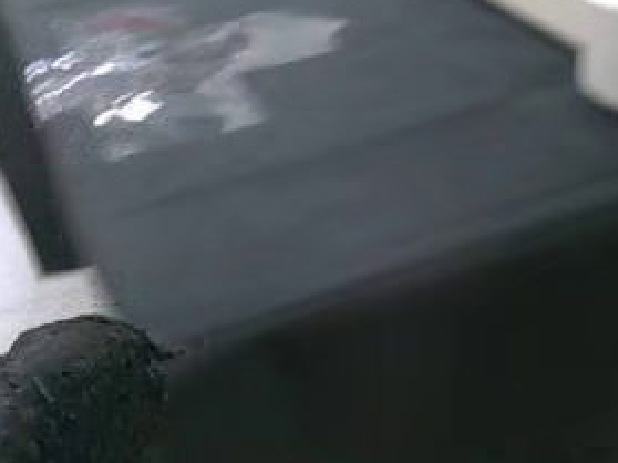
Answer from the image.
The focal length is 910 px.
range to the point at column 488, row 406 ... 263 millimetres
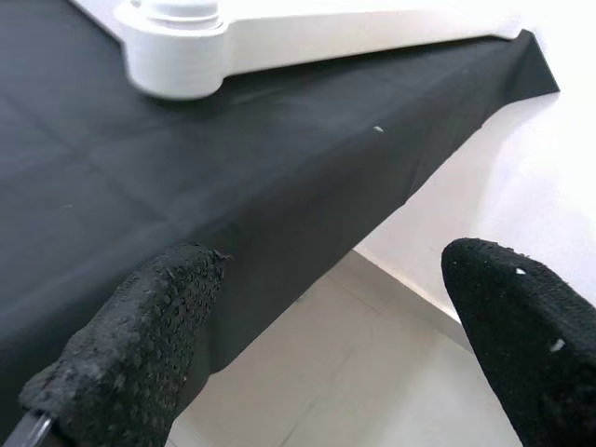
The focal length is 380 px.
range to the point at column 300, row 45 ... 253 millimetres
